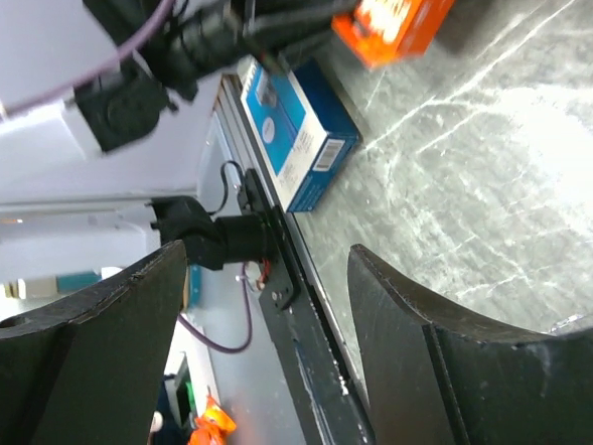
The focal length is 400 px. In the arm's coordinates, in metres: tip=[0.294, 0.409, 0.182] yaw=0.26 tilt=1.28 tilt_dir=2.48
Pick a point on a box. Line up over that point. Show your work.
Box: pixel (305, 132)
Spot straight below the gripper: (535, 233)
Error right in the image: about -0.188 m
Error up in the image: about 0.081 m
Image right, in the arm's axes = (cos(yaw), sin(yaw)) = (cos(0.26), sin(0.26)) = (0.966, 0.257)
Image up, in the arm's axes = (-sin(yaw), cos(yaw)) = (-0.257, 0.966)
Move = error right * image right + error up * image up = -0.188 * (0.966, 0.257) + 0.081 * (-0.257, 0.966) = (-0.202, 0.030) m
Goal = tip + move = (0.294, 0.409) + (-0.202, 0.030) = (0.092, 0.439) m
Length of the move = sqrt((-0.202)^2 + 0.030^2) = 0.204 m
Lined up before the move (within 0.02 m)? 0.204 >= 0.02, so no
